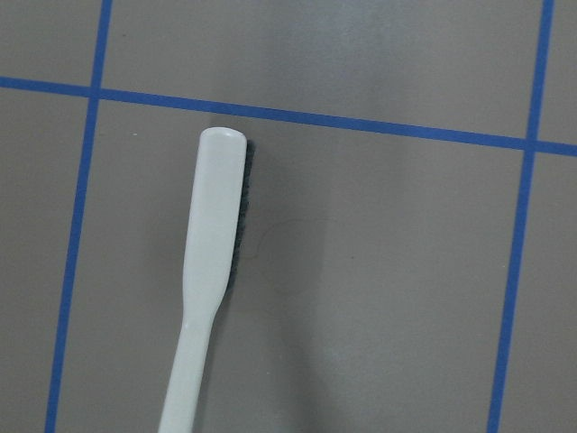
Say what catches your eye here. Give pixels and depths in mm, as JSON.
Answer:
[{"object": "brush", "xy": [214, 234], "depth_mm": 348}]

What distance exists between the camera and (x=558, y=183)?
368 millimetres

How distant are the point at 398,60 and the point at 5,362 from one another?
1.518 feet

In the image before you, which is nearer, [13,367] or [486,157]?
[486,157]

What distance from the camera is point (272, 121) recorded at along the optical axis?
38.1 cm

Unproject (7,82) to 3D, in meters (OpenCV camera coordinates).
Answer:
(-0.268, -0.126, 0.394)

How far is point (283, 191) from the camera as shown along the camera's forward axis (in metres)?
0.38

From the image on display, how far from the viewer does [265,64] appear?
38.0 cm

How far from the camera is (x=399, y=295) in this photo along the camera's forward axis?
0.38m

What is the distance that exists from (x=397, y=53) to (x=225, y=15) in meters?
0.16

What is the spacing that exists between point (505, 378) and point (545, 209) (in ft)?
0.51

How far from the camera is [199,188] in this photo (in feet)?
1.13

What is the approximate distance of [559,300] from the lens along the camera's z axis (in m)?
0.37

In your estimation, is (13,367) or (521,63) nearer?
(521,63)

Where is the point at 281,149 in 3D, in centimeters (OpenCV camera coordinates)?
(-0.7, -6.0, 38.1)

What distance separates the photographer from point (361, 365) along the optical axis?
37.9 centimetres

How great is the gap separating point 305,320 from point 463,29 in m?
0.30
